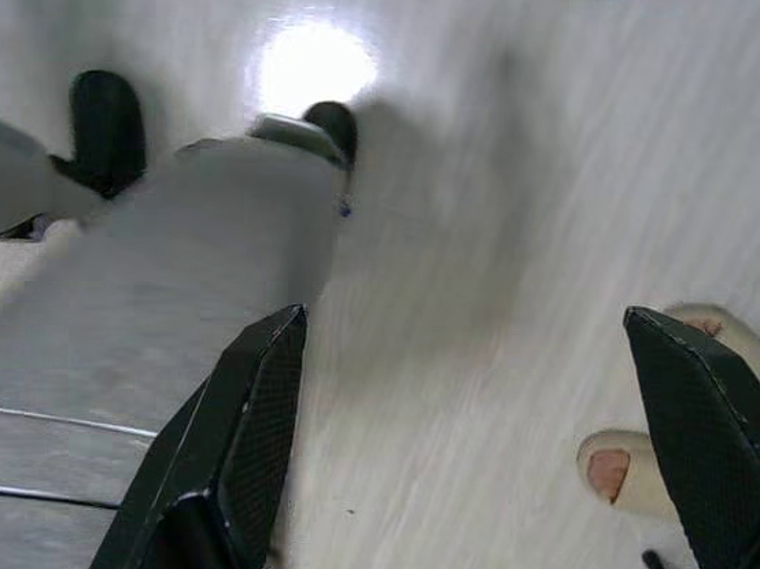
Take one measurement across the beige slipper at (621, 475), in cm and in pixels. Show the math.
Real span ≈ 10.8 cm
Edges: (605, 431), (635, 512)
Span in pixels = sqrt((635 - 605)^2 + (512 - 431)^2) = 86 px
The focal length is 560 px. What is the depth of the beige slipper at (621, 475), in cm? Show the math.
Depth = focal length * real span / span in pixels = 560 * 10.8 / 86 = 70.3 cm
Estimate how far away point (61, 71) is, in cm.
54.7
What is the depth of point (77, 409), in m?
0.101
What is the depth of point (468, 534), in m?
0.752
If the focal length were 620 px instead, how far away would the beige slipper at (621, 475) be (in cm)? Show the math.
Depth = focal length * real span / span in pixels = 620 * 10.8 / 86 = 77.9 cm
